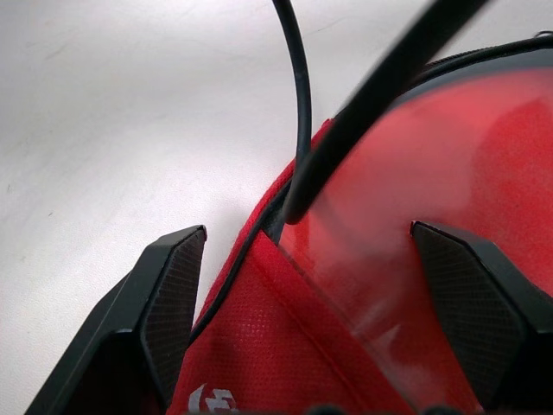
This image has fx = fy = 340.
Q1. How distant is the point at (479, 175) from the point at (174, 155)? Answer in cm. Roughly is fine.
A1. 13 cm

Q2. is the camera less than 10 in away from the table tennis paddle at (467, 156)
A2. Yes

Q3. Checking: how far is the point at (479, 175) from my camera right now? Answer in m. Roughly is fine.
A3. 0.11 m

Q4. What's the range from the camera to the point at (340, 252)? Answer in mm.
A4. 105 mm

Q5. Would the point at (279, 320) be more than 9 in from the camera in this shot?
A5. No

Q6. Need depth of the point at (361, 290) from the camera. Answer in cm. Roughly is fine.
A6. 10 cm

